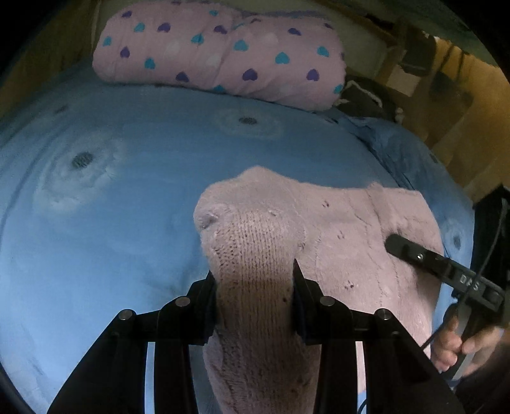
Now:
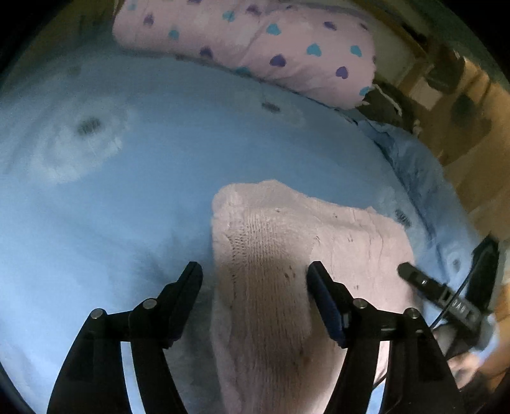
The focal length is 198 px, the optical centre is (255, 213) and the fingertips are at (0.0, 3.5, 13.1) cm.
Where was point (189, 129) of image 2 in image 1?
[172, 152]
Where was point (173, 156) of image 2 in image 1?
[161, 179]
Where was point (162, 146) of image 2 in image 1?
[150, 171]
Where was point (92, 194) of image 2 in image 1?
[93, 220]
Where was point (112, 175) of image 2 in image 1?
[109, 201]
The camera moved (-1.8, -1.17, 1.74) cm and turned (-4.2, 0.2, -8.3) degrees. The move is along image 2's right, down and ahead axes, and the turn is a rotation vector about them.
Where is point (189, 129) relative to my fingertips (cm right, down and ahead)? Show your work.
Same point in image 1: (172, 152)
Lens distortion: too large to triangulate
Depth ≈ 24.4 cm
Right of the camera ≈ -9.2 cm
Down from the camera ≈ -11.7 cm
From the fingertips = (right, down, depth) - fingertips = (-9.2, -11.7, 24.4) - (0.0, 3.5, 13.1) = (-9.2, -15.2, 11.3) cm
Between the fingers? no
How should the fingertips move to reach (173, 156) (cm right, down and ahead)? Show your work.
Same point in image 1: (161, 179)
Lens distortion: small
With the camera's turn undone = (161, 179) rotated by (4.2, -0.2, 8.3) degrees = (166, 150)
Disparity in x = 166 - 173 = -7 px, too small to triangulate
Depth ≈ 20.8 cm
Right of the camera ≈ -9.4 cm
Down from the camera ≈ -6.6 cm
From the fingertips = (right, down, depth) - fingertips = (-9.4, -6.6, 20.8) - (0.0, 3.5, 13.1) = (-9.4, -10.1, 7.7) cm
Between the fingers? no
